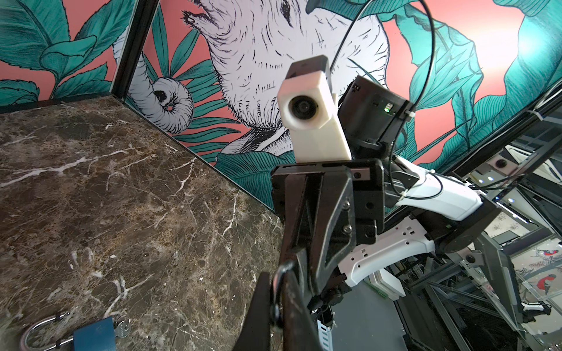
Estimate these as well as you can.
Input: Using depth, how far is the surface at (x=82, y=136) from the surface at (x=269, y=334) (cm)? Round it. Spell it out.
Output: fifty-nine centimetres
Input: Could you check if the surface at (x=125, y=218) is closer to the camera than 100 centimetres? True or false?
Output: true
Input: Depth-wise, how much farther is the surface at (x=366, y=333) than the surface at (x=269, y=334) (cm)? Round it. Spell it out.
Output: fifty-three centimetres
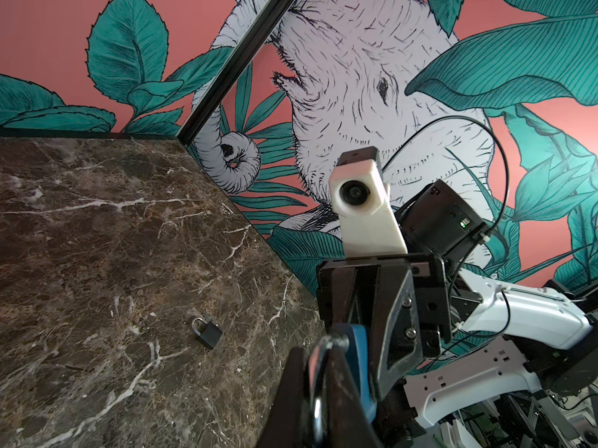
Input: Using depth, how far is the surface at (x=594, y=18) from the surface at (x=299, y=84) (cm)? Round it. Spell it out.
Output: sixty-two centimetres
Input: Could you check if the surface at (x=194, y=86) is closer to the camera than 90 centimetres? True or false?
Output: true
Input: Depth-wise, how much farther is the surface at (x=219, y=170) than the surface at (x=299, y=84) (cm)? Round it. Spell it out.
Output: thirteen centimetres
